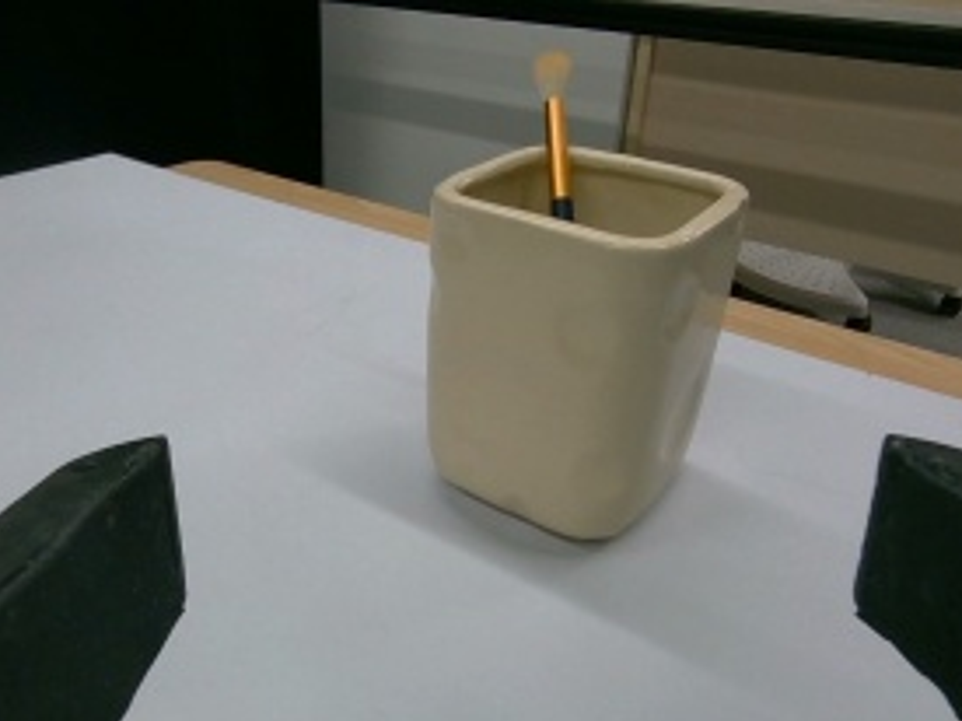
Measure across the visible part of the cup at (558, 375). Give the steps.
Physical size ≈ 12.9 cm
Edges: (532, 524), (597, 152)
Size in pixels = √((597 - 532)² + (524 - 152)²) = 378 px
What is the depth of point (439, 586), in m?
0.237
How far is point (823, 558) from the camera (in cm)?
25.3
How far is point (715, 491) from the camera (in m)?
0.281
